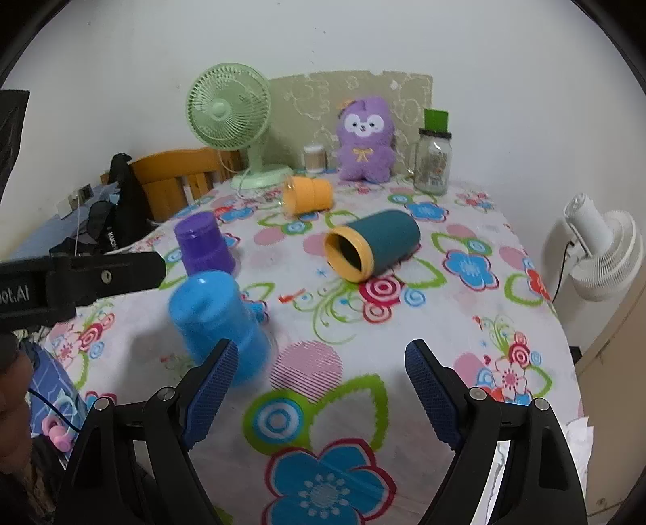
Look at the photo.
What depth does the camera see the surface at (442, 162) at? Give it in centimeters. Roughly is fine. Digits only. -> 43
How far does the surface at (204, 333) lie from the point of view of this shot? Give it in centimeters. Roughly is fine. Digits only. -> 14
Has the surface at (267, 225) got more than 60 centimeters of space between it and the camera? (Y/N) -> N
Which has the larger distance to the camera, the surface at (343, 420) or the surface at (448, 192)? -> surface at (448, 192)
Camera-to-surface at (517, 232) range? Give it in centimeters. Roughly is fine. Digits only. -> 57
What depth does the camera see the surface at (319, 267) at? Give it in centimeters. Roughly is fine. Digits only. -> 30
